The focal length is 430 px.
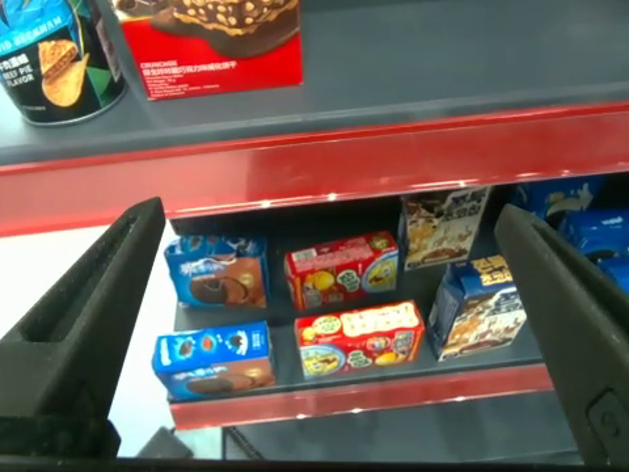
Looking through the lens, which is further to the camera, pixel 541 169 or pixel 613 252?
pixel 613 252

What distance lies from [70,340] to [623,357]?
0.332ft

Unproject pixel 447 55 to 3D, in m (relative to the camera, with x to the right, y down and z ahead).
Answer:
(0.082, -0.111, 0.268)

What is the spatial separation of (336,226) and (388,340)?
20.0cm

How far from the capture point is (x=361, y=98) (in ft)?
0.79

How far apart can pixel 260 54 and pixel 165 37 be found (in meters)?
0.05

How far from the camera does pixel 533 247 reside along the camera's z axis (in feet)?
0.36

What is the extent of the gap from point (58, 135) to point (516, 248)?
0.23 metres

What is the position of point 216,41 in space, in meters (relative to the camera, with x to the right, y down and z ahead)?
(-0.053, -0.105, 0.229)

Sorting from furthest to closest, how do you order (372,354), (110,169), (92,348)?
(372,354) > (110,169) > (92,348)

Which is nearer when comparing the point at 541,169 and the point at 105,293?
the point at 105,293

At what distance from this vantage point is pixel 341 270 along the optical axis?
1.829ft

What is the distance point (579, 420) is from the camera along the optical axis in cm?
9.1

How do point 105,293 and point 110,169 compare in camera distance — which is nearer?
point 105,293

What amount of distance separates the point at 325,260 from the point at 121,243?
17.90 inches

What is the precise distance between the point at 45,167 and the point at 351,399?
1.443 ft

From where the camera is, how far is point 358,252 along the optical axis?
0.56 m

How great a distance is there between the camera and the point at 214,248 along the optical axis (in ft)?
1.80

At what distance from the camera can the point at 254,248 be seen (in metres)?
0.56

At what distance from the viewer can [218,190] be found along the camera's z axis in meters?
0.24

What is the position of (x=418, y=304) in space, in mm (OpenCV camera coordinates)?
(144, 95, 600)

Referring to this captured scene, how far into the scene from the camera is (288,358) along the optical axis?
0.55 m

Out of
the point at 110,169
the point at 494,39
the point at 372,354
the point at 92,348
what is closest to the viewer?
the point at 92,348
